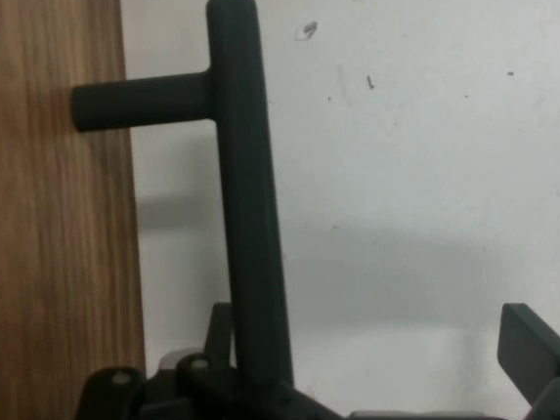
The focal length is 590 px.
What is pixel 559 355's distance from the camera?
140 mm

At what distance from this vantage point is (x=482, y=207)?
0.230 m

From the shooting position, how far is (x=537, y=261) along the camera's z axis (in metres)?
0.226

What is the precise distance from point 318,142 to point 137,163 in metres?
0.075

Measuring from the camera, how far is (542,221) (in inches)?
8.96

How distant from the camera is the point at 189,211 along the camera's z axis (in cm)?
24.0

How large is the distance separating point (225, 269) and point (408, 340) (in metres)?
0.076

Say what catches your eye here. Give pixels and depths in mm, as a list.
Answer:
- drawer [249,214]: 127 mm

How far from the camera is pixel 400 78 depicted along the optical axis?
238 mm

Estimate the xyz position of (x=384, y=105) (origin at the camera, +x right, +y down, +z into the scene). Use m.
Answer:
(0.042, -0.042, 0.238)

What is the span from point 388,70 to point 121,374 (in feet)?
0.548

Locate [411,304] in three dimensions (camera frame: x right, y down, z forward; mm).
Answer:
(51, 36, 228)

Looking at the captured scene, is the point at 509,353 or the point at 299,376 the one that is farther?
the point at 299,376

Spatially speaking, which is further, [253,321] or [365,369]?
[365,369]

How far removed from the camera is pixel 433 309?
227 mm

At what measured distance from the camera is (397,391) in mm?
225

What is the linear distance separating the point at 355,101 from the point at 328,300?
0.081 m

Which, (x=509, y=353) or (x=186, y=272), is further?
(x=186, y=272)
